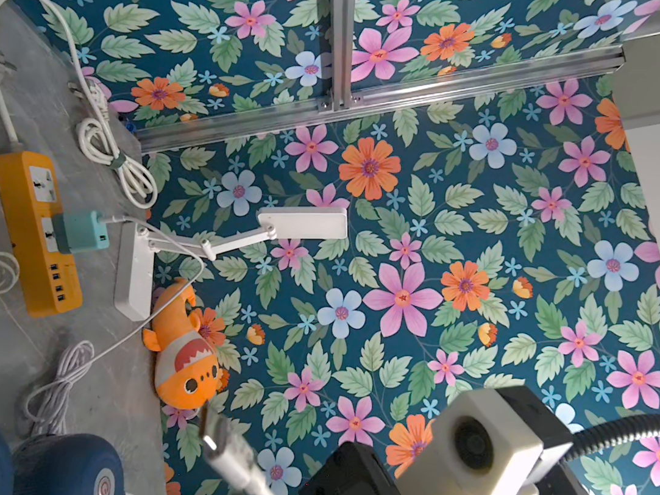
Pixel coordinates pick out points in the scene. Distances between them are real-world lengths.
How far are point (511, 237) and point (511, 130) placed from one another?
20.4 cm

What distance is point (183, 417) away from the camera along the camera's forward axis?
28.79 inches

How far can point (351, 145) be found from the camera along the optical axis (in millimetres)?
837

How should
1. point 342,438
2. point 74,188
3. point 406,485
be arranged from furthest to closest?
point 342,438 > point 74,188 > point 406,485

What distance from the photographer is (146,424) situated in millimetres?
622

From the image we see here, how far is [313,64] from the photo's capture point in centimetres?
71.7

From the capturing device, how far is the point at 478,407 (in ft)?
0.535

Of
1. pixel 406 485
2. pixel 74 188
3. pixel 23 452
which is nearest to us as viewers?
pixel 406 485

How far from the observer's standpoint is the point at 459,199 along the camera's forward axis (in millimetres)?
817

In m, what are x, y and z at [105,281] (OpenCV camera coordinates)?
(-0.323, 0.048, 0.578)

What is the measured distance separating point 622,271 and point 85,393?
3.027ft

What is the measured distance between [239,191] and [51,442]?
572 millimetres

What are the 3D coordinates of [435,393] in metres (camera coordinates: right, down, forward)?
(0.195, 0.257, 0.751)

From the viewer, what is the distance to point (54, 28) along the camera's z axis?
53.6cm

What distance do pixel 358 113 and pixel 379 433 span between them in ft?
1.887

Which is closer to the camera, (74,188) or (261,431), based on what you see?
(74,188)

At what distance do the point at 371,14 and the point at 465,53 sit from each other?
0.729ft

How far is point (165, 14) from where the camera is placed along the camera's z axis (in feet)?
1.849

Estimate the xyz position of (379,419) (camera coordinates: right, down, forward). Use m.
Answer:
(0.091, 0.302, 0.745)

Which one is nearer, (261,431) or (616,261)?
(261,431)

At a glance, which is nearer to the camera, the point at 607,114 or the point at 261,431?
the point at 261,431

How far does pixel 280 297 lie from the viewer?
787mm

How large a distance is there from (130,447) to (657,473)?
0.909 m
